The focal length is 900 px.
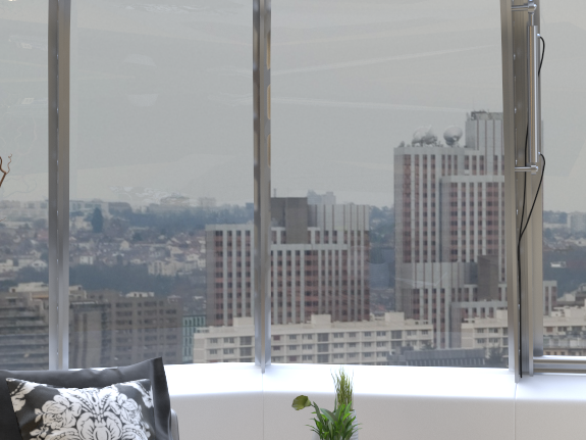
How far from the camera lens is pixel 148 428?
403 centimetres

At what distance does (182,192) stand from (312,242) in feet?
2.84

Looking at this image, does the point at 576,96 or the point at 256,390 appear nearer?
the point at 576,96

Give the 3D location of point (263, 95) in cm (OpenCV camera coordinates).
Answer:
(-17, -72, 537)

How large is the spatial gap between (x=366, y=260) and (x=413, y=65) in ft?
4.10

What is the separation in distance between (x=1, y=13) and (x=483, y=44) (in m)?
2.69

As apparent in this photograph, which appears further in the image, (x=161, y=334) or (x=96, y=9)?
(x=161, y=334)

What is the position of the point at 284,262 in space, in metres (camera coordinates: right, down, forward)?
(-0.05, 0.28, 5.90)

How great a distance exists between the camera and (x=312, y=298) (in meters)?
5.90

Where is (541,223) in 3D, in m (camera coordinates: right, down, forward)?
(1.48, 0.02, 5.30)

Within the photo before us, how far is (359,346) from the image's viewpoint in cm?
589

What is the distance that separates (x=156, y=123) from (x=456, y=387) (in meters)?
2.40

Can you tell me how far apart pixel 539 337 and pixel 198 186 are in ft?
7.62

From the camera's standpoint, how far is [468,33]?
520cm

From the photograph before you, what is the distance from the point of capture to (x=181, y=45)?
547cm

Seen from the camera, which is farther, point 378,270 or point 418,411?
point 378,270

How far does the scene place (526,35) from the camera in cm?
489

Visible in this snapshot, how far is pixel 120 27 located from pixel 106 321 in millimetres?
1798

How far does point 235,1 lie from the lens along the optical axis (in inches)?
213

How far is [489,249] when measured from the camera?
18.0 ft

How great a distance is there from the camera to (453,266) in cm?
557
